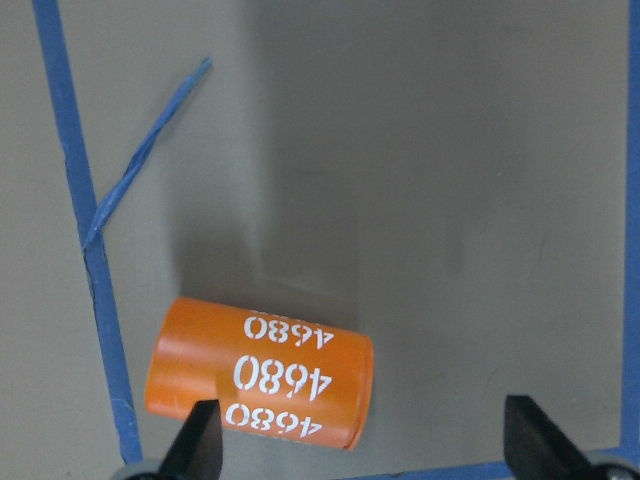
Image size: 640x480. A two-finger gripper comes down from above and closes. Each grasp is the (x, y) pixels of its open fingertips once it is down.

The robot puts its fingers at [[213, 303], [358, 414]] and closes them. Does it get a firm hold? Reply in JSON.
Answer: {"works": false, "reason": "finger_hits_object"}

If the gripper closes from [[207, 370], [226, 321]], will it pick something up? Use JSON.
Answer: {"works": false, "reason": "too_narrow"}

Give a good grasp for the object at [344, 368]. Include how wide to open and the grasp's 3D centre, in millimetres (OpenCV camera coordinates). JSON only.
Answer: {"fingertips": [[256, 445], [299, 267]], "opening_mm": 82, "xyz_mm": [-19, 50, 196]}

